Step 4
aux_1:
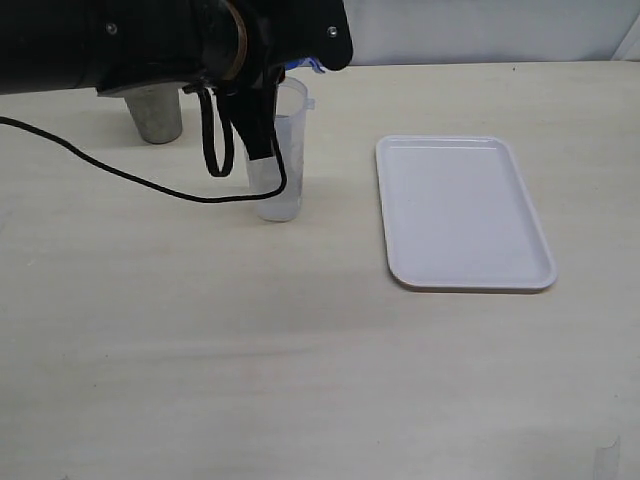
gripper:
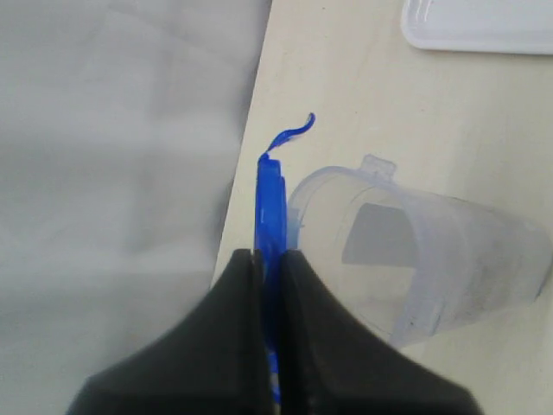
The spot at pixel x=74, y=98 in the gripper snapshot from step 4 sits 41 cm from the camera.
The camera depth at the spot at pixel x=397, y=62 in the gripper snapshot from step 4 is 36 cm.
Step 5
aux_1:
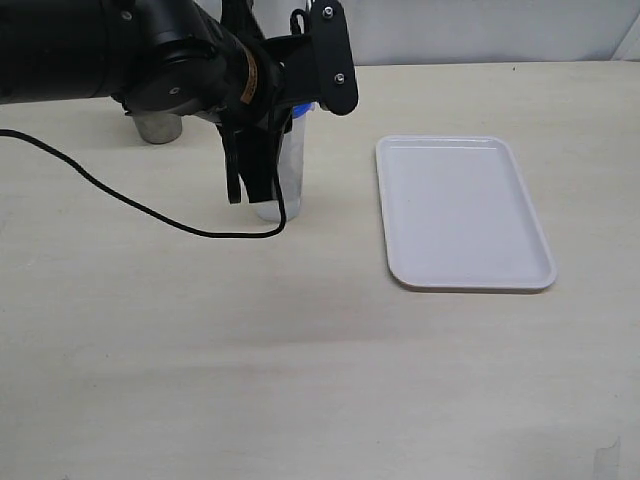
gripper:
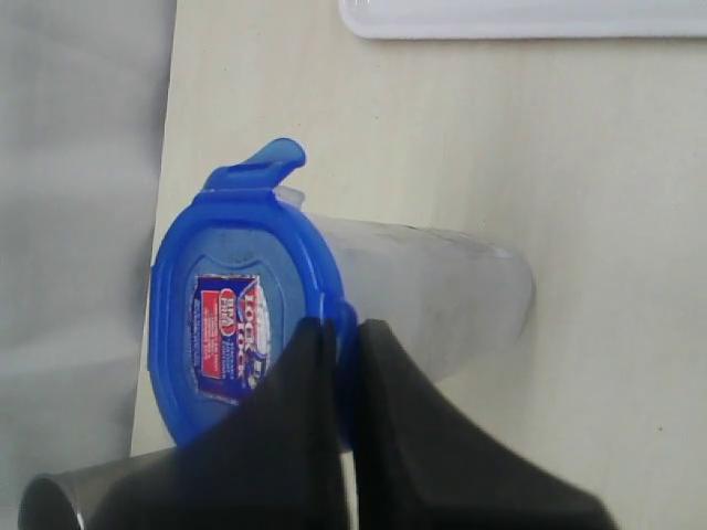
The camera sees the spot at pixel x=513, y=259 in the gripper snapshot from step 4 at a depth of 22 cm.
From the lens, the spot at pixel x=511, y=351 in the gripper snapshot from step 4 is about 28 cm away.
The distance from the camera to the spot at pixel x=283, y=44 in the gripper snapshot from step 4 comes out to 48 cm.
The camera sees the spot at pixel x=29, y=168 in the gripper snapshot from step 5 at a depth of 42 cm.
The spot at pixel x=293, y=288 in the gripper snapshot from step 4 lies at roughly 10 cm from the camera.
